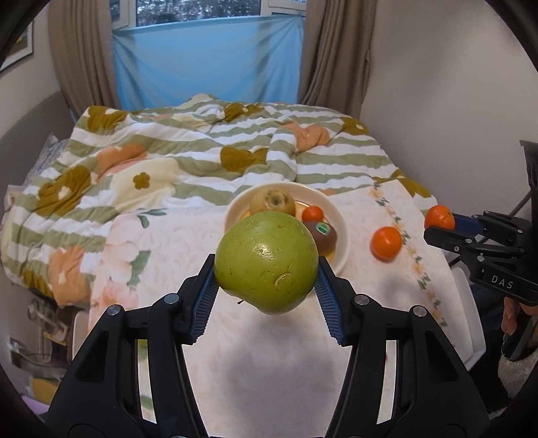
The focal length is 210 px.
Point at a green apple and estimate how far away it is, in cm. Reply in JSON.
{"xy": [266, 257], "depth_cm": 8.5}
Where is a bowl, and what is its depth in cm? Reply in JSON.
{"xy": [305, 195], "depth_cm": 37.5}
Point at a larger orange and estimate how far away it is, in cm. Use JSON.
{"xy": [385, 244], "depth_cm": 29.6}
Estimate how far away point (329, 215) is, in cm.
35.3
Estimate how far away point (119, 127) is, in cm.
71.4
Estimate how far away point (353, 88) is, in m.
1.189
